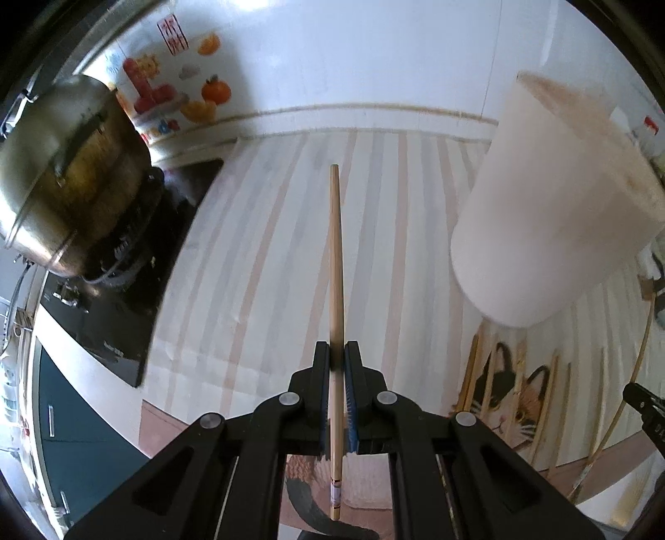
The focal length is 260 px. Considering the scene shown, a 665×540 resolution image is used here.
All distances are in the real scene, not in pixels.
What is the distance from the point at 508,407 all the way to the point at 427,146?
14.34 inches

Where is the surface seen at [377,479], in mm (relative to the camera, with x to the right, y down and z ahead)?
(40, 187, 186)

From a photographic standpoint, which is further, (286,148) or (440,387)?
(286,148)

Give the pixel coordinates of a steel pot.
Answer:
(71,174)

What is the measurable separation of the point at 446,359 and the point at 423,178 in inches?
9.04

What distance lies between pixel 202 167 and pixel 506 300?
496mm

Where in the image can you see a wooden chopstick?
[335, 258]

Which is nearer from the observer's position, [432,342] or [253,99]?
[432,342]

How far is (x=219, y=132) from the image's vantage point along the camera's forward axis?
39.5 cm

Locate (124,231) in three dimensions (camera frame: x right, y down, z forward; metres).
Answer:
(-0.303, -0.072, 0.268)

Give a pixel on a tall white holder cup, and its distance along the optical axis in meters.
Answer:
[548, 216], 0.104 meters

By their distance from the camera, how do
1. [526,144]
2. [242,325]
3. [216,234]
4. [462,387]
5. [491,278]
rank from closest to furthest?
[526,144]
[491,278]
[462,387]
[242,325]
[216,234]

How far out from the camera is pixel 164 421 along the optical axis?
229 mm

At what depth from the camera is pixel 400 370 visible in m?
0.226

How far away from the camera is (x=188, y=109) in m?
0.346

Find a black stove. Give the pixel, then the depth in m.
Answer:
[124,298], 0.301 m

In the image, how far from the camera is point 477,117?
296mm

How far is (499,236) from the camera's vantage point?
6.12 inches

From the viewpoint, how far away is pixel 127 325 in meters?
0.283

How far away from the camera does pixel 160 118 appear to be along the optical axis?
35.6cm

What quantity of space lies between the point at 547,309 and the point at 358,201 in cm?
24.7
